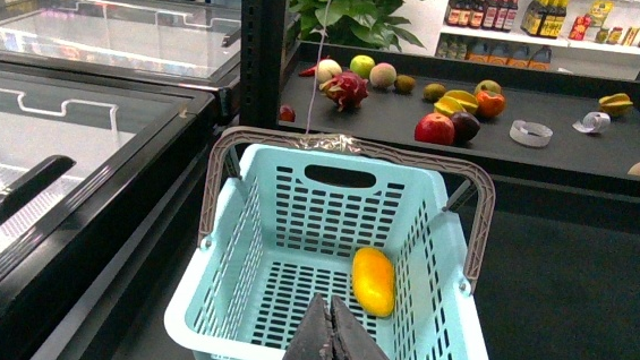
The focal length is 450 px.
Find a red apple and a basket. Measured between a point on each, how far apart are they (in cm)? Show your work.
Red apple: at (434, 128), depth ≈ 114.1 cm
Basket: at (304, 207), depth ≈ 71.4 cm
Offset across the image ≈ 39.9 cm
Depth offset = 114.1 - 71.4 = 42.7 cm
Straight-line distance = √(offset across the image² + depth offset²) = √(39.9² + 42.7²) = 58.4 cm
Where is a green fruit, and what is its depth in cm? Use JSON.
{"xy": [434, 91], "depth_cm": 143.3}
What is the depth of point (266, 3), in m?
0.838
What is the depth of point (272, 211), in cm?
72.3
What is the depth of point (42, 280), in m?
0.476
